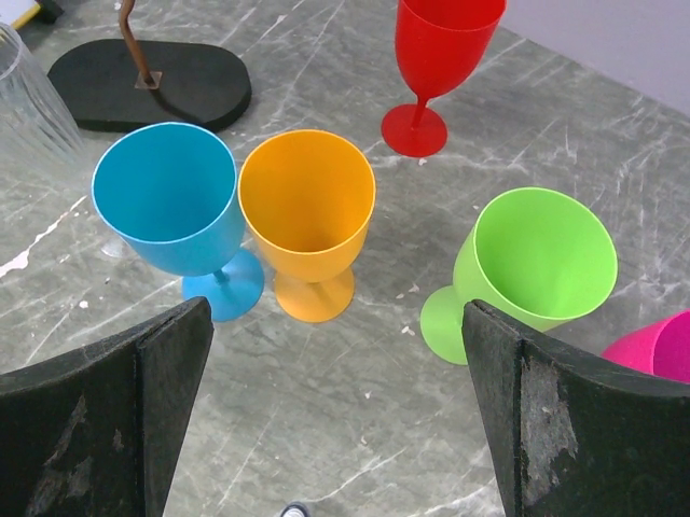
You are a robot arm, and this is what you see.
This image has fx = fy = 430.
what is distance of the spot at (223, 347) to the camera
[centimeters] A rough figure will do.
37 centimeters.
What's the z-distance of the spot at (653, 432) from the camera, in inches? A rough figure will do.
2 inches.
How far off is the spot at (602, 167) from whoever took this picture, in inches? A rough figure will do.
19 inches.
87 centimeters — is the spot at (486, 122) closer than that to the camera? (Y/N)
Y.
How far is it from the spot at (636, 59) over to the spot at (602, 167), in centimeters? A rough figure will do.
15 centimeters.
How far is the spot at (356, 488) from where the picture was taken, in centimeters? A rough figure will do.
33 centimeters.
